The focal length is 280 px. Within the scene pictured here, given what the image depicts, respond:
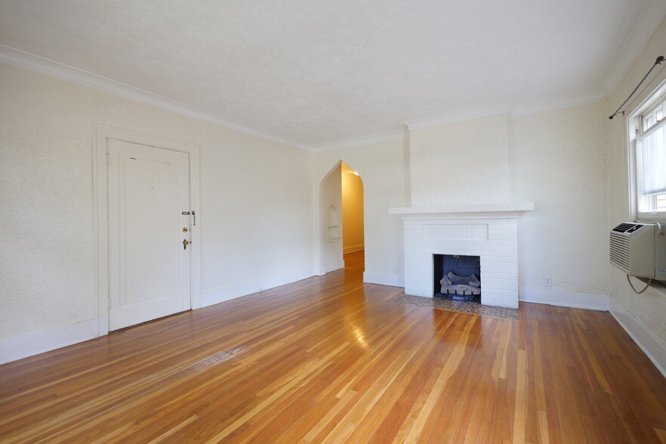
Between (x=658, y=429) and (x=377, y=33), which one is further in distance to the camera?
(x=377, y=33)

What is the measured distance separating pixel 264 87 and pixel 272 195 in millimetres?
2104

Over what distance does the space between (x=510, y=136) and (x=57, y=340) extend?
568 cm

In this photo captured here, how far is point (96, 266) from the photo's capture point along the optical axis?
2.84m

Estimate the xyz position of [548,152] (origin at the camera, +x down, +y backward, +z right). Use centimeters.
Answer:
(-91, -365, 282)

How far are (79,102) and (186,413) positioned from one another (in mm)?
3038

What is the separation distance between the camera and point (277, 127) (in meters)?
4.44

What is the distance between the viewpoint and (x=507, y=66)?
2766mm

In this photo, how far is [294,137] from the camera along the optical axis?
16.2 feet

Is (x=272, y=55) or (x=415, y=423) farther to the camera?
(x=272, y=55)

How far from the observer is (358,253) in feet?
29.9

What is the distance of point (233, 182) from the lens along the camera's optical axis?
4.22m

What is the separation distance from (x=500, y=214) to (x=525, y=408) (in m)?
2.45

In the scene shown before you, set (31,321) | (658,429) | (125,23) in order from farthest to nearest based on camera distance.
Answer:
(31,321), (125,23), (658,429)

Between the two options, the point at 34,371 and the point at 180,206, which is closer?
the point at 34,371

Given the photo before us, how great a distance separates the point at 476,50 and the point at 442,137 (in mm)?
1686

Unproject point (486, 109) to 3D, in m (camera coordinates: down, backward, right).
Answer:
(-1.50, -3.74, 2.06)

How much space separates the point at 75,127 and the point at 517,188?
17.1ft

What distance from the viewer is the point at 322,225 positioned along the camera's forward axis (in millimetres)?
5801

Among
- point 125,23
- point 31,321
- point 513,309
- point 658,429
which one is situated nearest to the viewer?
point 658,429

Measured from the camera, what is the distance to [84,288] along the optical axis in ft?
9.05

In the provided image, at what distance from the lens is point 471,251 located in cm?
381

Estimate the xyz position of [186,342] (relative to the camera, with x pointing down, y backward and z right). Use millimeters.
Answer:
(1169, -2709, -1418)
